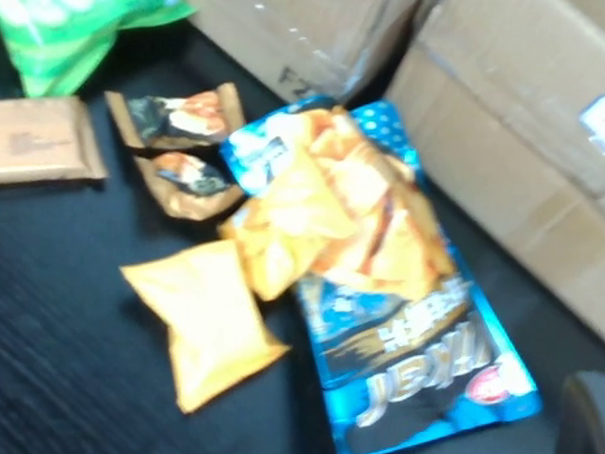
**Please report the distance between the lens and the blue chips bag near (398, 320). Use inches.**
Roughly 19 inches.

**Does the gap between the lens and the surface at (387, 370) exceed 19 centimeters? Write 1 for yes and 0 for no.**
1

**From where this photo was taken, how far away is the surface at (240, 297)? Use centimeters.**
Approximately 47 centimeters.

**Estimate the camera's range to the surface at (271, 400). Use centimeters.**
47 centimeters, roughly.

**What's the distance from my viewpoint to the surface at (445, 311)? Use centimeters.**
48 centimeters from the camera.

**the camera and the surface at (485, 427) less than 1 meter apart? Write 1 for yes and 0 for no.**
1

